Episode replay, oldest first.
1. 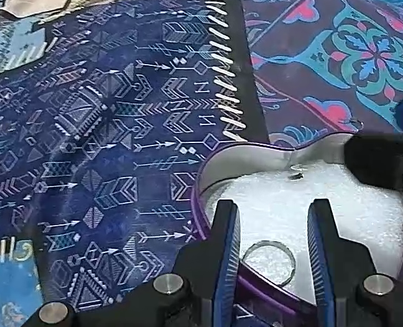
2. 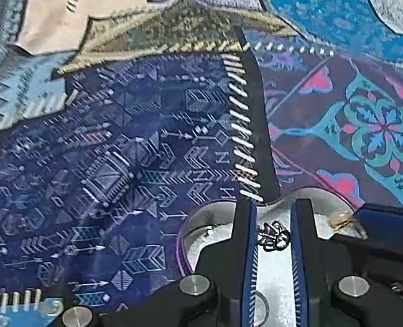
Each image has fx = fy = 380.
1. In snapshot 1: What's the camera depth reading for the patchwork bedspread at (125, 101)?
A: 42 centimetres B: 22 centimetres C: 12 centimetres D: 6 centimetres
B
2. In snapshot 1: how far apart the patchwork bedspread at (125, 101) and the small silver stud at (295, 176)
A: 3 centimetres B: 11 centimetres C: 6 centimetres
B
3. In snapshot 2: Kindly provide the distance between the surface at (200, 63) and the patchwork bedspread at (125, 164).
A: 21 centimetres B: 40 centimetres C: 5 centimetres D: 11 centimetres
D
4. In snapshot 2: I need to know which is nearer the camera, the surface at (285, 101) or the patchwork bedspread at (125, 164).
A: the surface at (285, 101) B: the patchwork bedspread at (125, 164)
B
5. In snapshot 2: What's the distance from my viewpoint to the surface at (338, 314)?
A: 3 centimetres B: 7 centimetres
B
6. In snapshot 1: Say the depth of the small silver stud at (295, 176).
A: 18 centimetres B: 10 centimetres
A
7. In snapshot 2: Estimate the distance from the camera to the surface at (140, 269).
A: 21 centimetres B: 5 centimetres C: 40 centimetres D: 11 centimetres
A
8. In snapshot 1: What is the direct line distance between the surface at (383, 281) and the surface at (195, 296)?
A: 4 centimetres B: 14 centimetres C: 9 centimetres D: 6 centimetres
A
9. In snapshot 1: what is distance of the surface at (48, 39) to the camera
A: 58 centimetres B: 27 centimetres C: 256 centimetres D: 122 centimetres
B
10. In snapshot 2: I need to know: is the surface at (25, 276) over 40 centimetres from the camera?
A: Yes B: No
B
